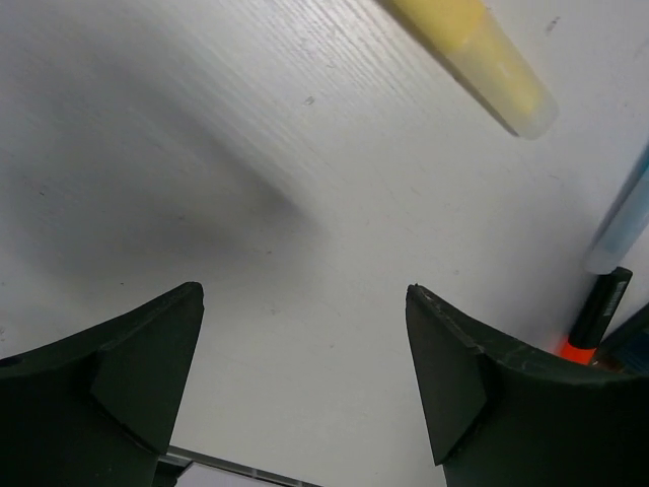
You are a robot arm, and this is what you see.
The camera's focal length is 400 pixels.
range to the pale-yellow stick located at (477, 51) - 17 cm
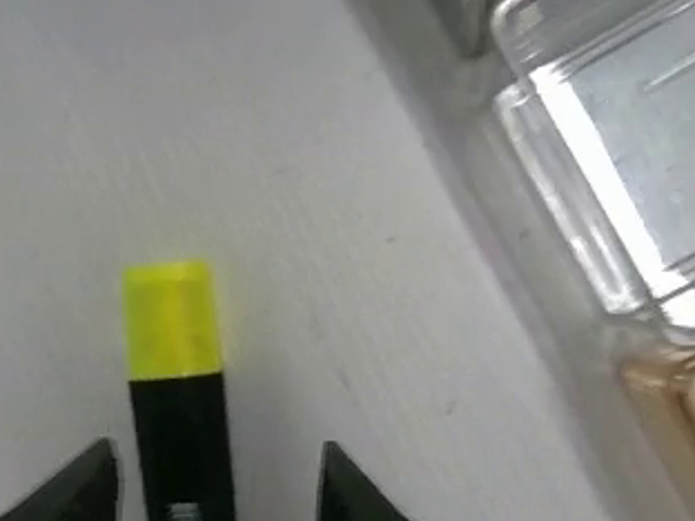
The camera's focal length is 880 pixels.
range to the yellow highlighter located at (181, 464) - 24 cm
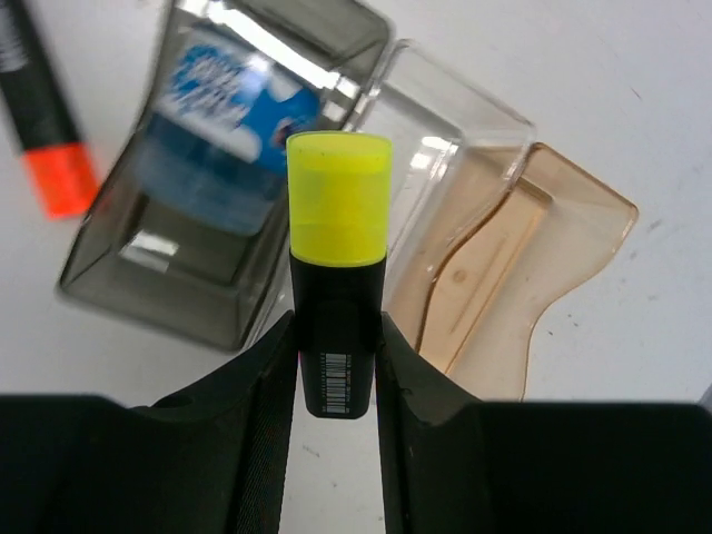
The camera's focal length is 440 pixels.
range to the dark grey bin located at (124, 289) - 24 cm
